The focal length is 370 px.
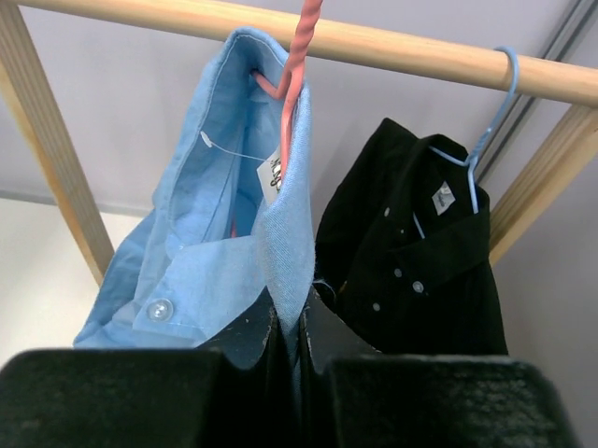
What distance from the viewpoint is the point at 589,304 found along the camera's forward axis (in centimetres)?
44.1

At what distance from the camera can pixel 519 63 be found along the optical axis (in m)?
0.274

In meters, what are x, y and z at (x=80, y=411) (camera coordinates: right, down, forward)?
(-0.018, 0.016, 0.031)

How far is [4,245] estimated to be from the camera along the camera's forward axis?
2.507 ft

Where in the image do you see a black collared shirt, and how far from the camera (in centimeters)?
(411, 271), 37.5 centimeters

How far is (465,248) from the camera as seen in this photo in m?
0.325

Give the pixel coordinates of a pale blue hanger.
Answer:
(482, 143)

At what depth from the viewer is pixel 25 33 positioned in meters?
0.329

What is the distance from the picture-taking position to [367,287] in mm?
549

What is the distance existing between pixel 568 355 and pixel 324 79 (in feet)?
1.756

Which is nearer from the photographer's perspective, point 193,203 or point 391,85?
point 193,203

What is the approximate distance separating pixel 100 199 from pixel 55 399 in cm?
96.6

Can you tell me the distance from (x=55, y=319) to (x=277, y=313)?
29.26 inches

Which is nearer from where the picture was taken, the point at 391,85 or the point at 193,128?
the point at 193,128

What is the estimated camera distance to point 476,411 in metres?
0.031

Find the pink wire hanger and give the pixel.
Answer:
(297,65)

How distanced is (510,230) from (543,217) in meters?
0.203

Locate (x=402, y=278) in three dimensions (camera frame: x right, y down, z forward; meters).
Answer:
(0.133, 0.066, 0.470)

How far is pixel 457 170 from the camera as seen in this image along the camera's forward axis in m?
0.373

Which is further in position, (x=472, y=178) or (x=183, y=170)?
(x=472, y=178)
